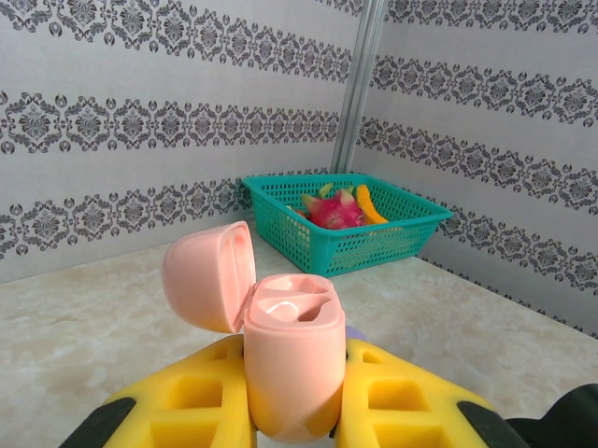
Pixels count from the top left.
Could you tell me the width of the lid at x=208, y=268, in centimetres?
2.3 centimetres
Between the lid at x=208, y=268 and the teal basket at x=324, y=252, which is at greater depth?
the teal basket
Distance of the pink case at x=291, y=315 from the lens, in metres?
0.079 metres
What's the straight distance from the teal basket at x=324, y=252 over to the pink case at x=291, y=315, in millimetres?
483 millimetres
